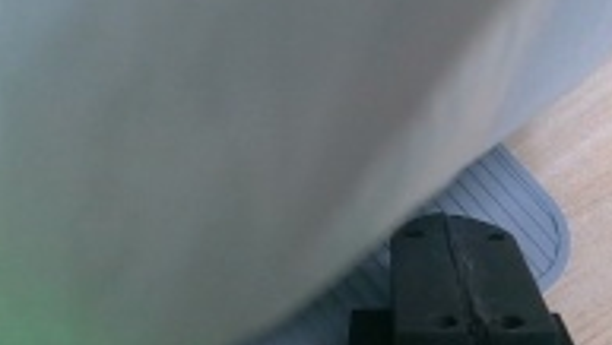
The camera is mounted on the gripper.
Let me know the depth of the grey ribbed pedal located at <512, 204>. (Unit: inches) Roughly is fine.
Looks like 5 in.

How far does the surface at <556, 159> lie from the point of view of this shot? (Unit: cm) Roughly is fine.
Around 14 cm.

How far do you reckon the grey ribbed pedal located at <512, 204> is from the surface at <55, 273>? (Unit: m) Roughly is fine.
Approximately 0.08 m.

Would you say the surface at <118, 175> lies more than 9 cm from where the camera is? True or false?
true

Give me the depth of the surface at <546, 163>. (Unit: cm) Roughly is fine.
Maybe 14 cm.

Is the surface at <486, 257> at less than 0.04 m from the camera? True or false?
false

